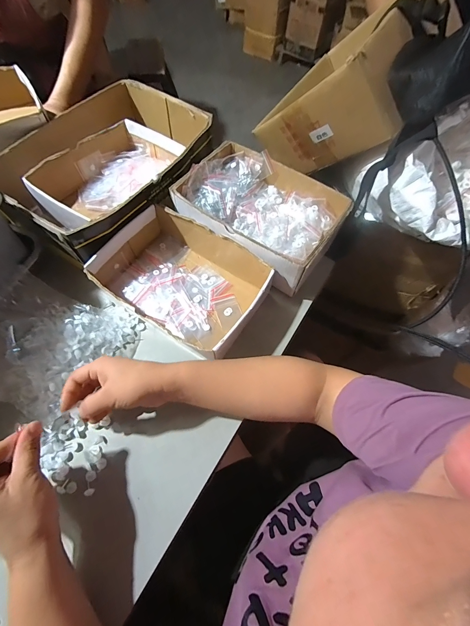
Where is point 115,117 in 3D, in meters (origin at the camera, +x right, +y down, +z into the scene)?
(-0.241, -0.395, 0.580)

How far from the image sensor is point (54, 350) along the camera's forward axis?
40.1 centimetres

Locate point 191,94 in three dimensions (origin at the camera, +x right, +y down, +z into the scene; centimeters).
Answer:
(-32.3, -163.2, 214.8)

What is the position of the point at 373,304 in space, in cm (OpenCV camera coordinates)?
(32.7, -2.0, 68.2)

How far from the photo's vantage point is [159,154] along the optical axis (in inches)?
22.70

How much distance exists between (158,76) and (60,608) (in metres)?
1.736

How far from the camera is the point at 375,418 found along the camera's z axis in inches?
11.47

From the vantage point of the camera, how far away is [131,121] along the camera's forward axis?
0.562m

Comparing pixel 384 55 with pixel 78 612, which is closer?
pixel 78 612

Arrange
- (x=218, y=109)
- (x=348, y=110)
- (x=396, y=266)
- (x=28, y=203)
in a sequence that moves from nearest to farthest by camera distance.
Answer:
1. (x=348, y=110)
2. (x=28, y=203)
3. (x=396, y=266)
4. (x=218, y=109)

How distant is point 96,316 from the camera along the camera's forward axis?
43.9cm

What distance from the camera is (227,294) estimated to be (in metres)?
0.481

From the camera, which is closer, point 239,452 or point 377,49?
point 377,49

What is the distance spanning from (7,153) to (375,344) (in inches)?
35.54

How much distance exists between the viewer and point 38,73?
65.6cm

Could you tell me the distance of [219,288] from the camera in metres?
0.487

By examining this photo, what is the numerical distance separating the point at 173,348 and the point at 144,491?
18.7cm

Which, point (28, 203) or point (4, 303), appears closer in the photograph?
point (4, 303)

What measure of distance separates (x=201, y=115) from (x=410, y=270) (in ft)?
1.610

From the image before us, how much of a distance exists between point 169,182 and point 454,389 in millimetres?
1401

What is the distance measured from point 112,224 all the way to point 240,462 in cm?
48.7

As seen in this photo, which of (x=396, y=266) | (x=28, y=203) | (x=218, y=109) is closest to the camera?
(x=28, y=203)

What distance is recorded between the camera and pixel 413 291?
60.5cm
